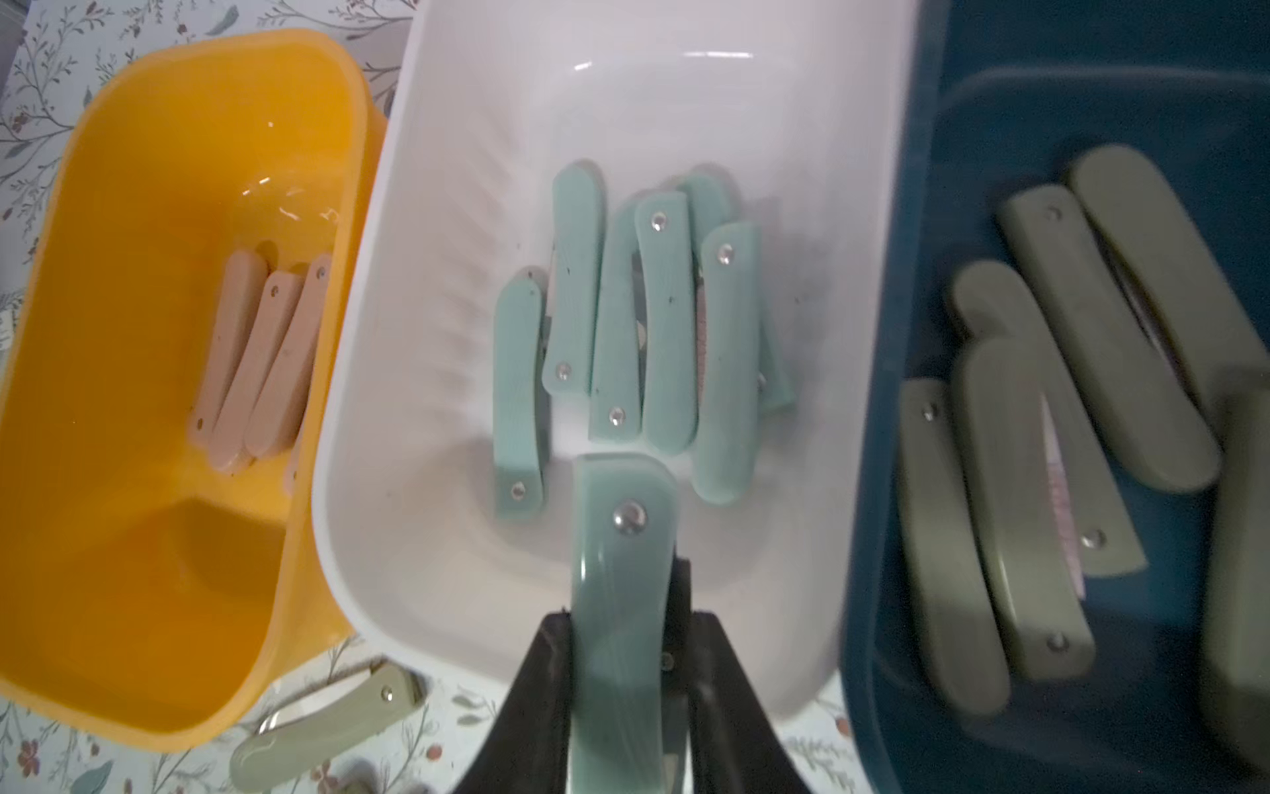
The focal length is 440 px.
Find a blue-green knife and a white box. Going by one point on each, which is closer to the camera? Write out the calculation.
Blue-green knife: pixel (622, 543), depth ~ 8.3 cm
White box: pixel (687, 104), depth ~ 19.9 cm
Comparison: 8.3 < 19.9
Closer to the camera: blue-green knife
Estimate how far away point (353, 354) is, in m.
0.146
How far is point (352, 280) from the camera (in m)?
0.153
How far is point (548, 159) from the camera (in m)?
0.211
